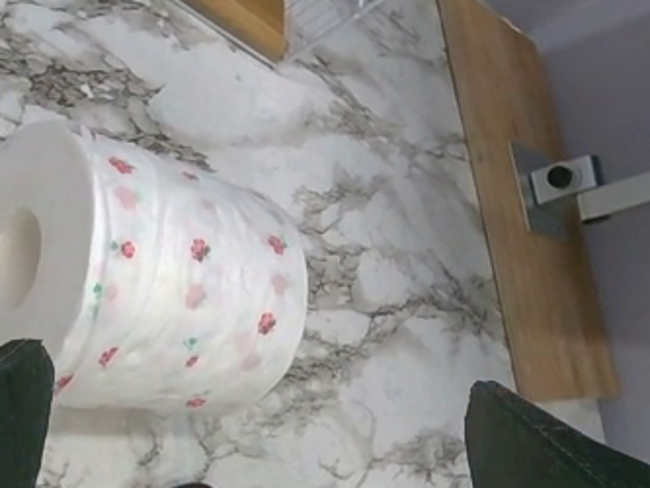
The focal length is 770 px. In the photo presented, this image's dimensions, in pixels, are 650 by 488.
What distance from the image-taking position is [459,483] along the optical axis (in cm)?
58.4

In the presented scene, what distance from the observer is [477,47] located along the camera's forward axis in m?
0.85

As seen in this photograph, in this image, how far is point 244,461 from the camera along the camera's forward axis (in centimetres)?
42.0

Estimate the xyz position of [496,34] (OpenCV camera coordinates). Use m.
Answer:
(0.194, -0.236, 0.898)

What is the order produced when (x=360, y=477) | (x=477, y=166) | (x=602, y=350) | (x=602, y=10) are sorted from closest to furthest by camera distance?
(x=360, y=477) < (x=477, y=166) < (x=602, y=350) < (x=602, y=10)

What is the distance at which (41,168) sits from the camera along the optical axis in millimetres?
290

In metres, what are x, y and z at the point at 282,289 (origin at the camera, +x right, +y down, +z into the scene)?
(-0.019, 0.020, 0.329)

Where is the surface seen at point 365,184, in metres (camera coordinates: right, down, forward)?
(0.031, -0.045, 0.605)

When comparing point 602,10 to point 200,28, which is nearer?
point 200,28

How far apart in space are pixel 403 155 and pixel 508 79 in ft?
0.92

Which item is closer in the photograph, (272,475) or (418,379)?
(272,475)

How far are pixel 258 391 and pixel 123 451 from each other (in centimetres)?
8.0

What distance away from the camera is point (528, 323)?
0.75 m

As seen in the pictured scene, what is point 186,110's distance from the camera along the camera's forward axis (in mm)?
471

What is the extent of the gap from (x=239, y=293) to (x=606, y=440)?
68.9 centimetres

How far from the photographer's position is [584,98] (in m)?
0.96

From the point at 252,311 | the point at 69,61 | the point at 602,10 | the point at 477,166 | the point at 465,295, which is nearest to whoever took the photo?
the point at 252,311

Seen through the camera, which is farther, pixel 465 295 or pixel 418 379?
pixel 465 295

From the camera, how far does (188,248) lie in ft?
0.95

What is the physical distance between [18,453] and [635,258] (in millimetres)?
863

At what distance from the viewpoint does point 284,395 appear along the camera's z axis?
1.511 feet

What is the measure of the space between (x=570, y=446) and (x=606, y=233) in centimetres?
86.2

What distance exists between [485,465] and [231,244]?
0.633 ft
